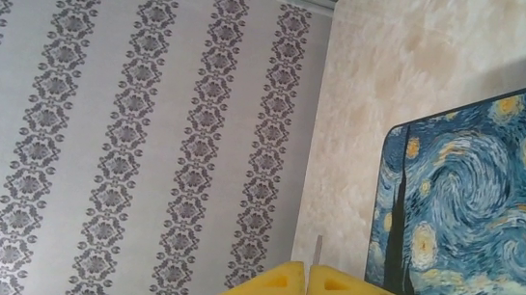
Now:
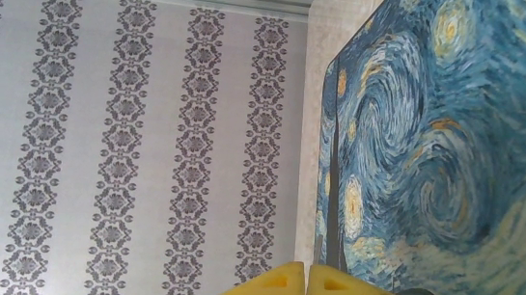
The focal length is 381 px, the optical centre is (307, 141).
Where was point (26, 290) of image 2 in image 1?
[16, 244]
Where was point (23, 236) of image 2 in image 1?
[20, 189]
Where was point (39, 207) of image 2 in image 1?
[40, 161]
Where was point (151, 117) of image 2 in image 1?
[166, 88]
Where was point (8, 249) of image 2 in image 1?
[2, 200]
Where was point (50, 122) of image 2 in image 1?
[63, 77]
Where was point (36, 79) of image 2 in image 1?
[53, 31]
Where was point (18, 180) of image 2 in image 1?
[22, 131]
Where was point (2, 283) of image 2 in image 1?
out of view
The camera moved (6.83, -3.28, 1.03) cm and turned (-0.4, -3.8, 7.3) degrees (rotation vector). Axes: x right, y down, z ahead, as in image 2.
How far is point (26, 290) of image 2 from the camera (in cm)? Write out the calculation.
Same point in image 1: (16, 244)
Lens distortion: small
Corrected for the turn = (16, 244) rotated by (0.4, 3.8, -7.3) degrees = (69, 269)
Shift in x = 69 - 26 = 43 px
Pixels from centre = 69 - 307 = -238 px
Depth = (focal length · move right - pixels from centre · move ahead) / shift = (381 · 6.83 - (-238) · 1.03) / 43 = (2602.23 - (-245.14)) / 43 = 2847.37 / 43 = 66.2 cm
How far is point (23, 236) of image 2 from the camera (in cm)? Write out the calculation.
Same point in image 1: (20, 189)
Lens distortion: small
Corrected for the turn = (20, 189) rotated by (0.4, 3.8, -7.3) degrees = (66, 217)
Shift in x = 66 - 23 = 43 px
Pixels from centre = 66 - 307 = -241 px
Depth = (focal length · move right - pixels from centre · move ahead) / shift = (381 · 6.83 - (-241) · 1.03) / 43 = (2602.23 - (-248.23)) / 43 = 2850.46 / 43 = 66.3 cm
